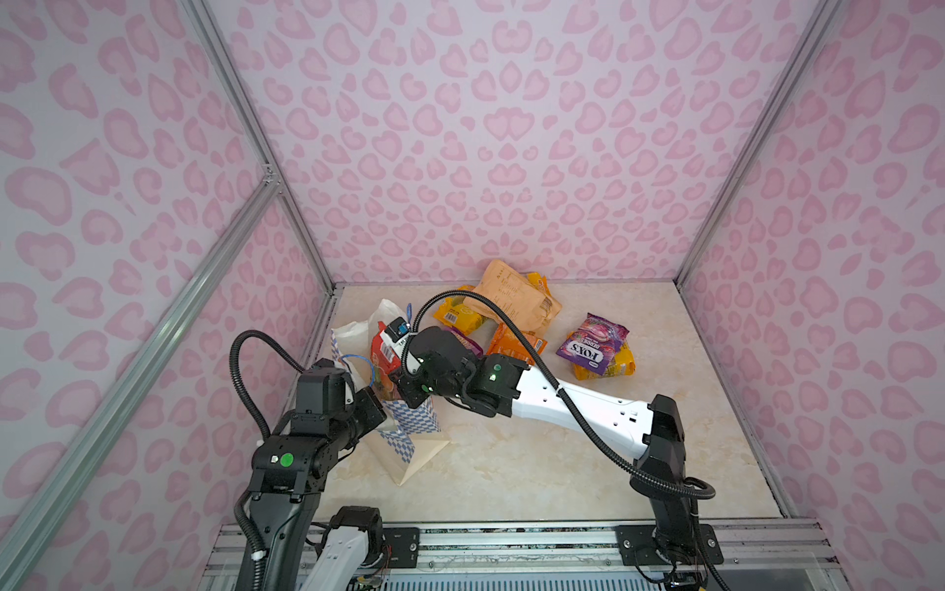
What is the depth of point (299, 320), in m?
1.104
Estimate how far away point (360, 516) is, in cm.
66.1
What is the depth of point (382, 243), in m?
1.137
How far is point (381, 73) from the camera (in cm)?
80.8
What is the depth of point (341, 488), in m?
0.825
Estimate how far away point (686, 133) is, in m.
0.905
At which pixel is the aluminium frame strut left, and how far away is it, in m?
(248, 216), 0.818 m
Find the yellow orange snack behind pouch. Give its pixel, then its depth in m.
(535, 276), 1.198 m
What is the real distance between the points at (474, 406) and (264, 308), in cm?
69.9
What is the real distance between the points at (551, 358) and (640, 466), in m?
0.576
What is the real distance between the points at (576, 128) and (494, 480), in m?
0.857
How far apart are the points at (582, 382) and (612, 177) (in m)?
0.557
